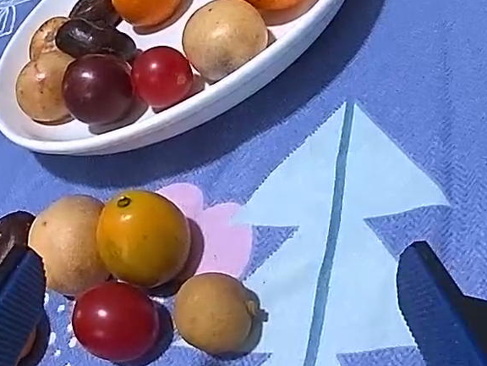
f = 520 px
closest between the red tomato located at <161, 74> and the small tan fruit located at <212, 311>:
small tan fruit
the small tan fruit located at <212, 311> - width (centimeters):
2.7
